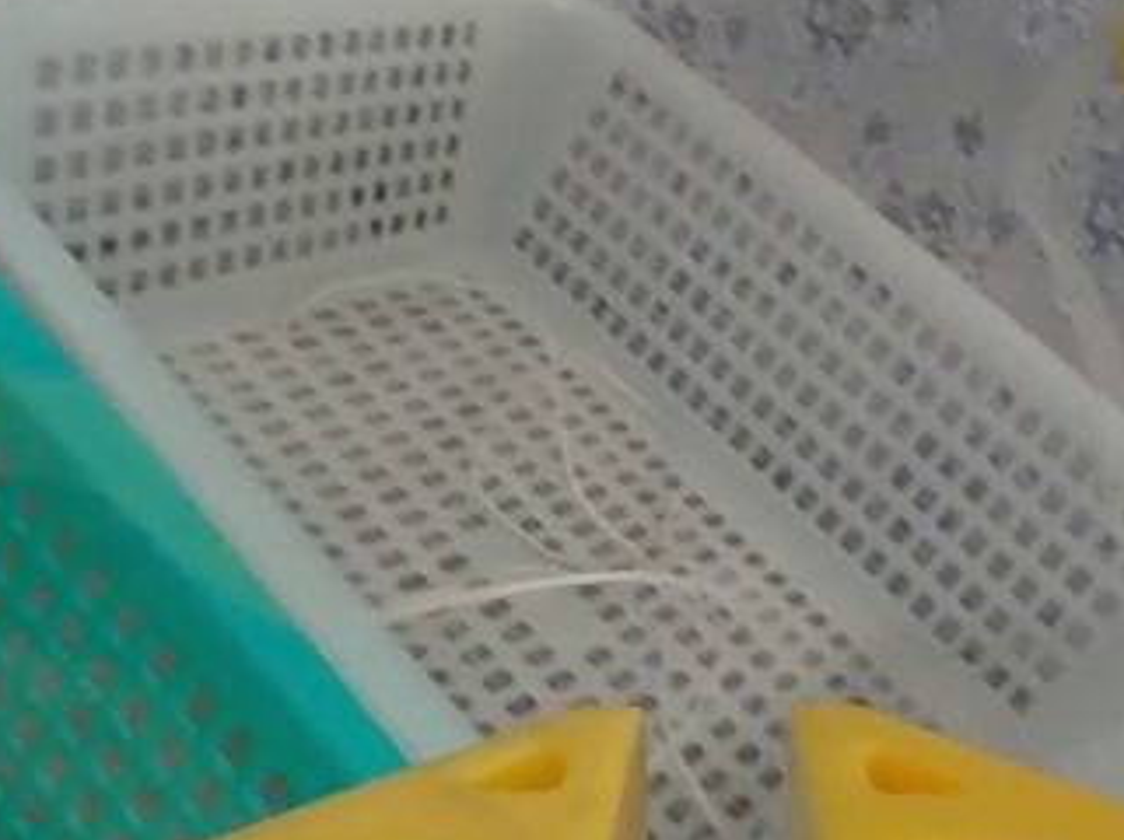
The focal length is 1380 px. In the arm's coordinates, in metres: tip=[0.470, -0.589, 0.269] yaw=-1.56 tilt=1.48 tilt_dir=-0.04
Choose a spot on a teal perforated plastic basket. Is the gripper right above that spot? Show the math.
Teal perforated plastic basket: pixel (15, 610)
Where the gripper would land: below the image
Offset right in the image: about -0.079 m
Offset up in the image: about 0.131 m
Image right, in the arm's axes = (cos(yaw), sin(yaw)) = (cos(-1.56), sin(-1.56)) = (0.011, -1.000)
Image up, in the arm's axes = (-sin(yaw), cos(yaw)) = (1.000, 0.011)
Move = offset right * image right + offset up * image up = -0.079 * (0.011, -1.000) + 0.131 * (1.000, 0.011) = (0.130, 0.080) m
Goal = tip + move = (0.470, -0.589) + (0.130, 0.080) = (0.600, -0.509) m
Distance to move = sqrt(0.130^2 + 0.080^2) = 0.153 m
Lined up (within 0.02 m)? 0.153 >= 0.02, so no
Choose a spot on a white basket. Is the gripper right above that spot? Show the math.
White basket: pixel (463, 299)
Where the gripper would land: below the image
Offset right in the image: about -0.005 m
Offset up in the image: about 0.362 m
Image right, in the arm's axes = (cos(yaw), sin(yaw)) = (cos(-1.56), sin(-1.56)) = (0.011, -1.000)
Image up, in the arm's axes = (-sin(yaw), cos(yaw)) = (1.000, 0.011)
Move = offset right * image right + offset up * image up = -0.005 * (0.011, -1.000) + 0.362 * (1.000, 0.011) = (0.362, 0.009) m
Goal = tip + move = (0.470, -0.589) + (0.362, 0.009) = (0.832, -0.580) m
Distance to move = sqrt(0.362^2 + 0.009^2) = 0.362 m
Lined up (within 0.02 m)? 0.362 >= 0.02, so no
